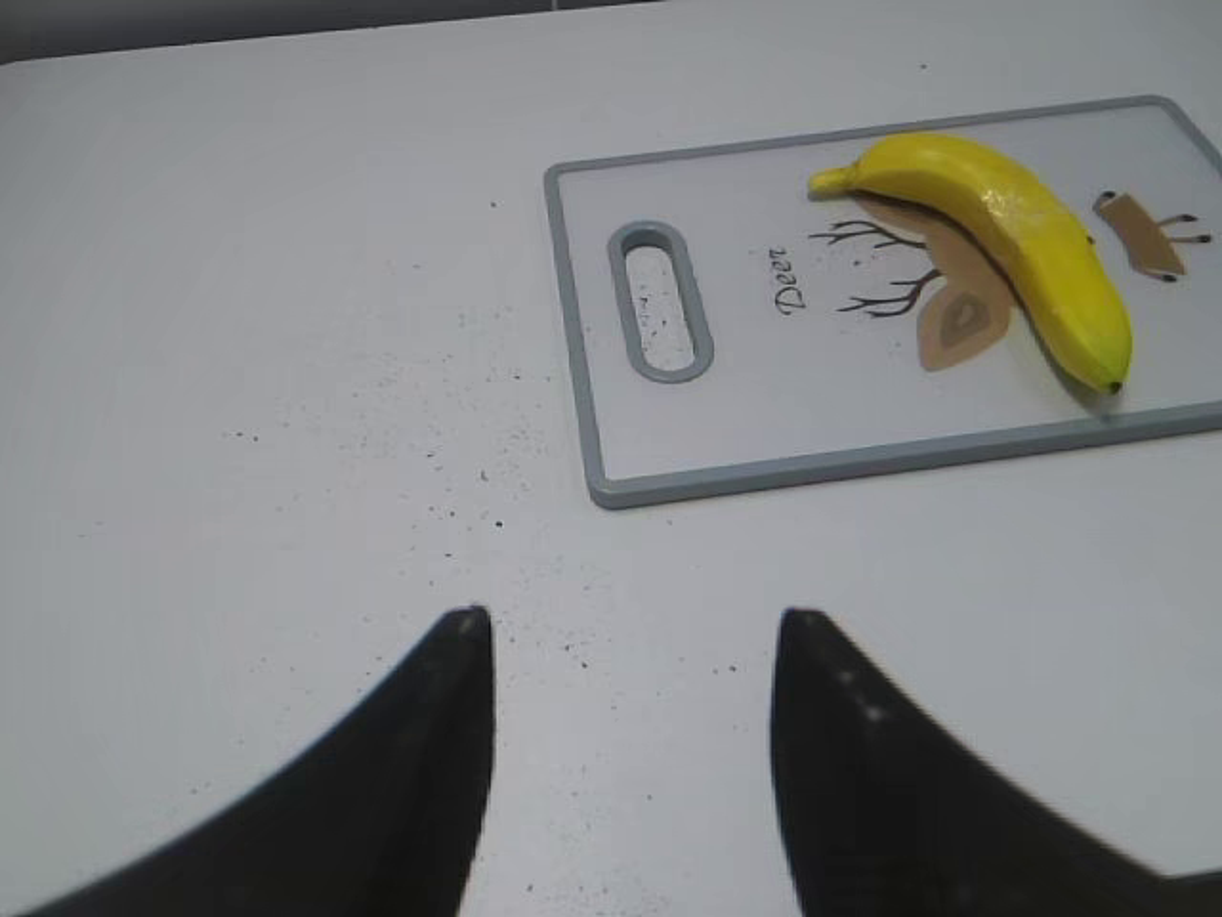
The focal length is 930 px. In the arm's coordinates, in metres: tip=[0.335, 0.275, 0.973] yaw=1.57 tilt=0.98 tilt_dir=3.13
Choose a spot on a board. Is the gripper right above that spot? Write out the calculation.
Board: at (764, 409)
Where the gripper would land: below the picture
Error right in the picture ≈ 0.066 m
Error up in the picture ≈ 0.209 m
Picture right, in the arm's axes = (cos(yaw), sin(yaw)) = (cos(1.57), sin(1.57)) = (0.001, 1.000)
Picture up, in the arm's axes = (-sin(yaw), cos(yaw)) = (-1.000, 0.001)
Move = error right * picture right + error up * picture up = 0.066 * (0.001, 1.000) + 0.209 * (-1.000, 0.001) = (-0.209, 0.066) m
Goal = tip + move = (0.335, 0.275) + (-0.209, 0.066) = (0.126, 0.341) m
Distance to move = sqrt((-0.209)^2 + 0.066^2) = 0.219 m
Lined up (within 0.02 m)? 0.219 >= 0.02, so no
